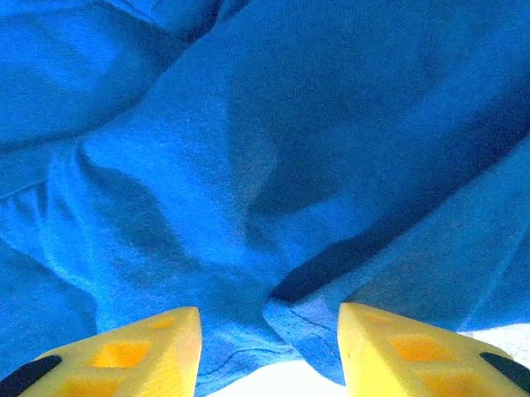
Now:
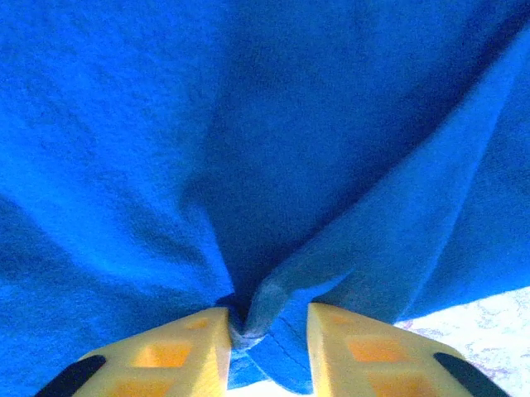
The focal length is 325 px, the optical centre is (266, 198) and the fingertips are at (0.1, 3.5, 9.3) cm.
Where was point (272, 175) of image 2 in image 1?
[345, 188]
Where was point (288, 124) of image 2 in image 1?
[363, 147]
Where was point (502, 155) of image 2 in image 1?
out of view
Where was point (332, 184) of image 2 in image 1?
[402, 198]
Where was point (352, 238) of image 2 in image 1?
[417, 248]
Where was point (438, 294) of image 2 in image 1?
[502, 310]
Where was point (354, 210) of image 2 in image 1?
[422, 223]
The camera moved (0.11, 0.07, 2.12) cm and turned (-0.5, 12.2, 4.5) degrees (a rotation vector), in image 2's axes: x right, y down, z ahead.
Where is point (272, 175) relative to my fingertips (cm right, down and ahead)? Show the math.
In image 1: (345, 188)
Lens distortion: small
With the camera's turn undone = (345, 188) rotated by (0.5, -12.2, -4.5) degrees = (273, 182)
Shift in y = 182 − 175 = 7 px, too small to triangulate
Depth by eye ≈ 8.4 cm
Right of the camera = (x − centre x) × depth / focal length = (272 − 266) × 8.4 / 325 = 0.2 cm
Down from the camera = (y − centre y) × depth / focal length = (175 − 198) × 8.4 / 325 = -0.6 cm
Offset = (right, down, depth) − fingertips = (0.2, -0.6, 8.4) − (0.1, 3.5, 9.3) = (0.1, -4.1, -0.9) cm
Between the fingers? no
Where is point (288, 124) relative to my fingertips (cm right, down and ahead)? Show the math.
In image 1: (363, 147)
Lens distortion: small
With the camera's turn undone = (363, 147) rotated by (0.5, -12.2, -4.5) degrees = (287, 142)
Shift in y = 142 − 124 = 18 px
Pixels from centre = 142 − 198 = -56 px
Depth = (focal length × move down − pixels from centre × move ahead) / shift = (325 × 0.07 − (-56) × 2.12) / 18 = (22.75 − (-118.72)) / 18 = 141.47 / 18 = 7.9 cm
Right of the camera = (x − centre x) × depth / focal length = (288 − 266) × 7.9 / 325 = 0.5 cm
Down from the camera = (y − centre y) × depth / focal length = (124 − 198) × 7.9 / 325 = -1.8 cm
Offset = (right, down, depth) − fingertips = (0.5, -1.8, 7.9) − (0.1, 3.5, 9.3) = (0.4, -5.3, -1.4) cm
Between the fingers? no
